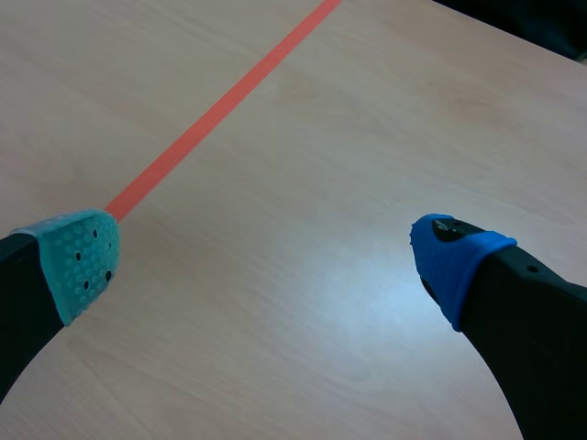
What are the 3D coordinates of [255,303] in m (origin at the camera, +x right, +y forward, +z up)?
(-0.035, 0.289, -0.069)

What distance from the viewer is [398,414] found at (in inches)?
10.29

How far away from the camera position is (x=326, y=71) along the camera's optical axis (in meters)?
0.431

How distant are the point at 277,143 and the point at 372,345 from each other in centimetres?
21.3

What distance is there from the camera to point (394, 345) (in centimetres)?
28.5

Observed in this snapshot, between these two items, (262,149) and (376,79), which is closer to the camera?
(262,149)

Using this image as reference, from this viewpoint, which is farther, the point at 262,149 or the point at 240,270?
the point at 262,149

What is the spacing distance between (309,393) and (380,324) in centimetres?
7.8

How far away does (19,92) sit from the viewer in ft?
1.196

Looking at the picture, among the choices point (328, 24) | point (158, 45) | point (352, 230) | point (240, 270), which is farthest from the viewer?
point (328, 24)

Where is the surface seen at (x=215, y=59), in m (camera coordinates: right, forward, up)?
(-0.099, 0.420, 0.187)

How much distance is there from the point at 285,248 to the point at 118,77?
0.270 meters

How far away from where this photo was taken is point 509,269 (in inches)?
2.98

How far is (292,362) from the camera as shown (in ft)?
0.890

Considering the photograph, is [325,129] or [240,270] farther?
[325,129]

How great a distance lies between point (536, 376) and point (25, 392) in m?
0.305

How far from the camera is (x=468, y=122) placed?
416mm

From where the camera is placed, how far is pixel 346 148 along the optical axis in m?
0.377

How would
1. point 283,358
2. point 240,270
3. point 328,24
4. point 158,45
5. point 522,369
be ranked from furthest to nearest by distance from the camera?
point 328,24, point 158,45, point 240,270, point 283,358, point 522,369

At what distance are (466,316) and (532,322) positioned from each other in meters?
0.023

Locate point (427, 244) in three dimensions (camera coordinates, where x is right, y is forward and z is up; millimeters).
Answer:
(37, 102, -7)

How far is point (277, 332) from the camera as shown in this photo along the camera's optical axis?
0.920 ft

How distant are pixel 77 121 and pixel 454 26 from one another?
19.62 inches
